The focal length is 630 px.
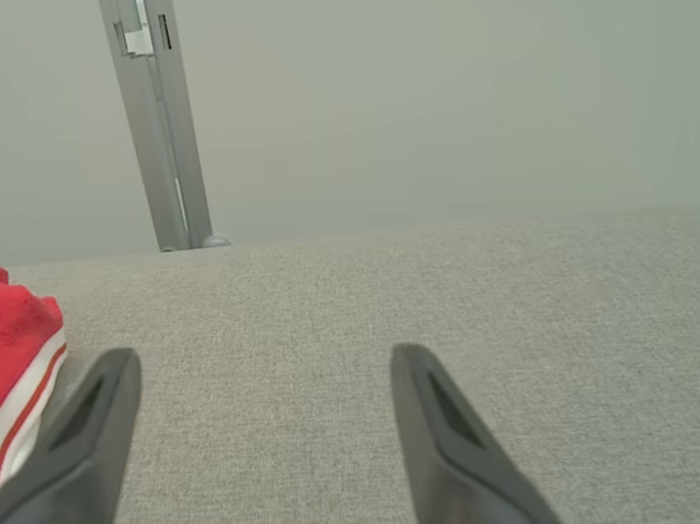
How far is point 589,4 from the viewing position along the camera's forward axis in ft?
2.353

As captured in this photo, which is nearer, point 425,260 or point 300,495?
point 300,495

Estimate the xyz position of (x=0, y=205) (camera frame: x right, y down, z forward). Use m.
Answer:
(-0.435, -0.074, 0.741)

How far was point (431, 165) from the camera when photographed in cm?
77.9

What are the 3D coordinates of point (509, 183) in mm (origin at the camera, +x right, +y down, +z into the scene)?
(183, -90, 794)

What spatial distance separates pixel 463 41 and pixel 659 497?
573 millimetres

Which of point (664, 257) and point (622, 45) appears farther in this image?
point (622, 45)

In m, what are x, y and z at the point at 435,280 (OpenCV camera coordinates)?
(0.050, 0.012, 0.396)

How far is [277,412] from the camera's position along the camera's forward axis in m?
0.284

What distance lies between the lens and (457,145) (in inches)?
30.29

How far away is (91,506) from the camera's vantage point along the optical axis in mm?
77

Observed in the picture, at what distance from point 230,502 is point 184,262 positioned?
24.2 cm

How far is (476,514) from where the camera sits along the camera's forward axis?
0.255 feet

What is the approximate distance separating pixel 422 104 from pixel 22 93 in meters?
0.455

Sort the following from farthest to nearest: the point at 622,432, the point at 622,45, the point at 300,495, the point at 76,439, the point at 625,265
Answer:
the point at 622,45, the point at 625,265, the point at 622,432, the point at 300,495, the point at 76,439

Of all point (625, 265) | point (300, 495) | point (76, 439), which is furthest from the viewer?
point (625, 265)

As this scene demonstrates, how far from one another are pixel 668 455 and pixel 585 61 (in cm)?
57.1

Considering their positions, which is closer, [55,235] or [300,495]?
[300,495]

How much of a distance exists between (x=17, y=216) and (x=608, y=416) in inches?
28.04

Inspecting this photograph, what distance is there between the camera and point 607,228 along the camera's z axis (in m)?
0.467

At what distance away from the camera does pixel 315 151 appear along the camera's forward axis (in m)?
0.761

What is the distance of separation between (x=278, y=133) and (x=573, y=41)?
0.327m

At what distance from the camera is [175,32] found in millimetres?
689
